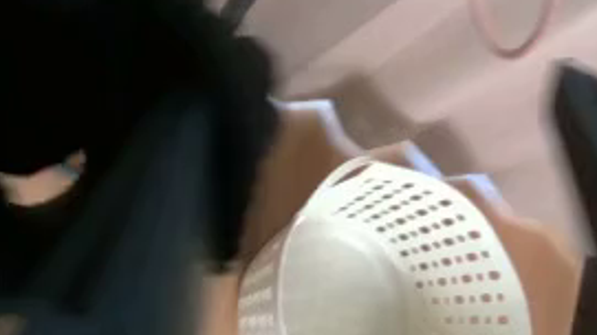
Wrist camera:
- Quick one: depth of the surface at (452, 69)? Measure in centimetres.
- 102.1 cm.
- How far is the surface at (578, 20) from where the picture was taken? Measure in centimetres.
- 81.3 cm.
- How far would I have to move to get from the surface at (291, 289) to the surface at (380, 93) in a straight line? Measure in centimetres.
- 36.9 cm.
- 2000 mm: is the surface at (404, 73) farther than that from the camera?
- No.
